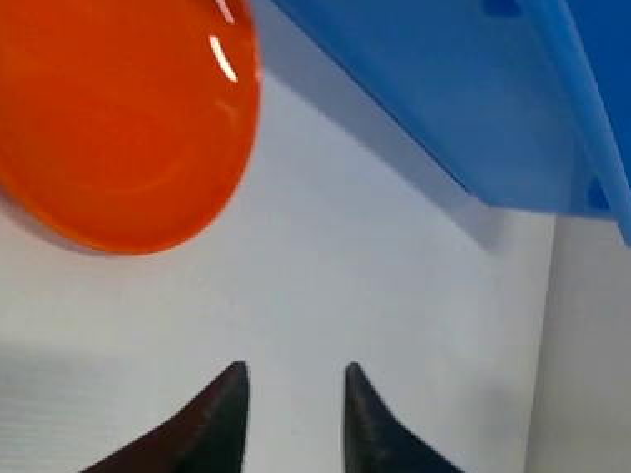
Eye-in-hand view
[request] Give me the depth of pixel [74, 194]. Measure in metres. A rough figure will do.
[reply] 0.24
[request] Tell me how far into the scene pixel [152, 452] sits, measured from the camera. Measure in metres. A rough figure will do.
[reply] 0.09
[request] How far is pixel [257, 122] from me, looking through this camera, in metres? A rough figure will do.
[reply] 0.32
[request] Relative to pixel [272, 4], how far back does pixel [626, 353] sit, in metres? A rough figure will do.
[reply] 0.52
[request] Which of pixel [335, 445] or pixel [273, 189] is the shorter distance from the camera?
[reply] pixel [273, 189]
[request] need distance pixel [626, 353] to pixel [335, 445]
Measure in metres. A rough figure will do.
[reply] 0.61
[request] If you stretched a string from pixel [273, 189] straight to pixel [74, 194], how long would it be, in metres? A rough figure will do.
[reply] 0.13
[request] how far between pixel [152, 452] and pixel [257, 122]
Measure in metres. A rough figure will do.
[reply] 0.24
